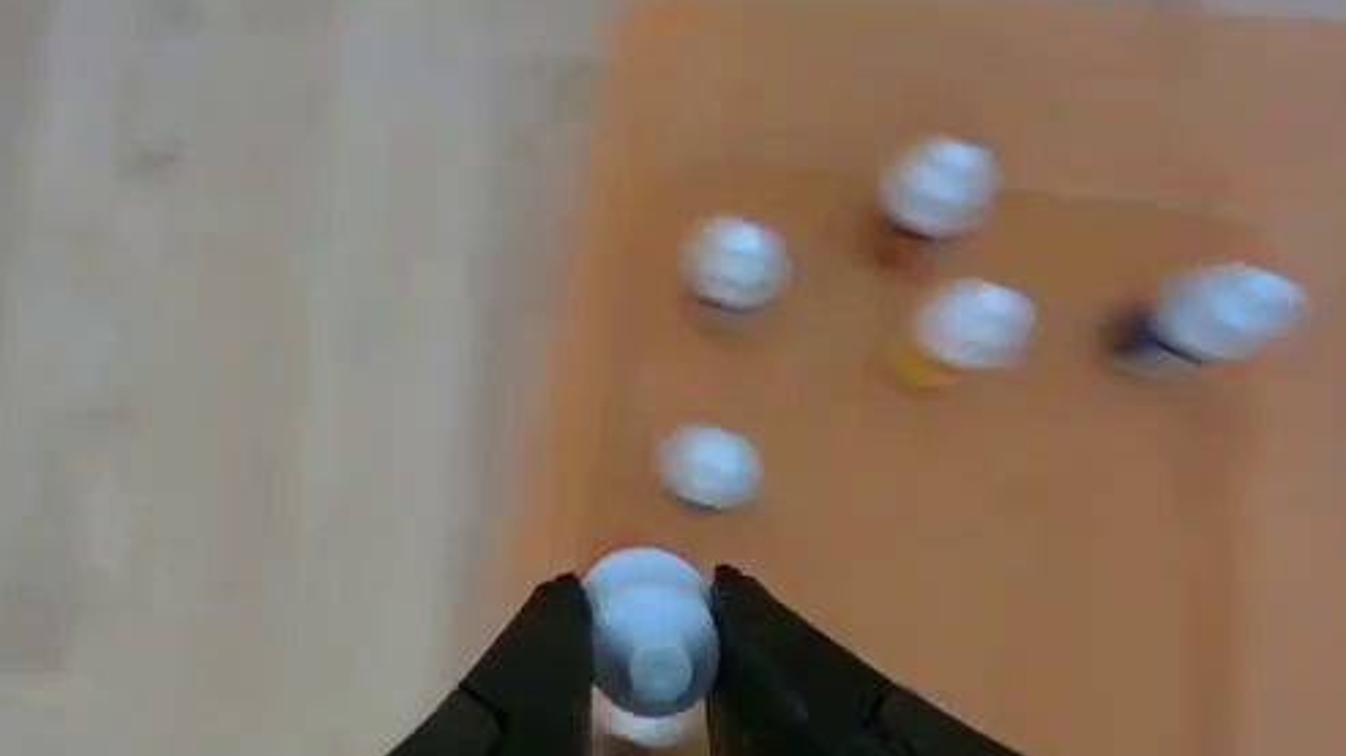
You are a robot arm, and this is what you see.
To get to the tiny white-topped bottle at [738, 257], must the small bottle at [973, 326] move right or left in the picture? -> left
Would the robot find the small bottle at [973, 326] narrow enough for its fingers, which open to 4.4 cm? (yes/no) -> yes
